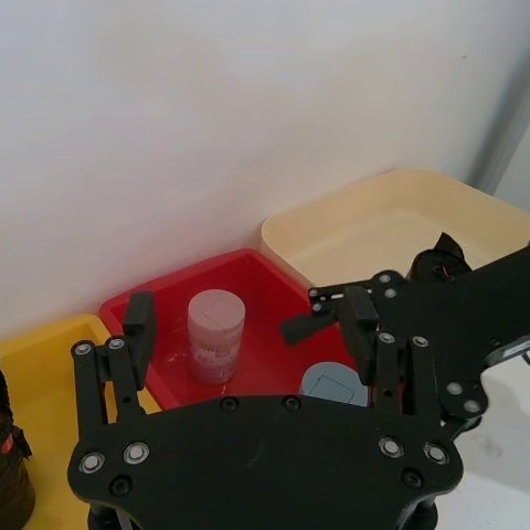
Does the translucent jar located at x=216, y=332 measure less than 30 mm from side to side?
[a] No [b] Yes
a
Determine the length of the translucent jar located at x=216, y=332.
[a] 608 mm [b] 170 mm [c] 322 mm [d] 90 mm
d
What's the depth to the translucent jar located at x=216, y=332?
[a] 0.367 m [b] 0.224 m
a
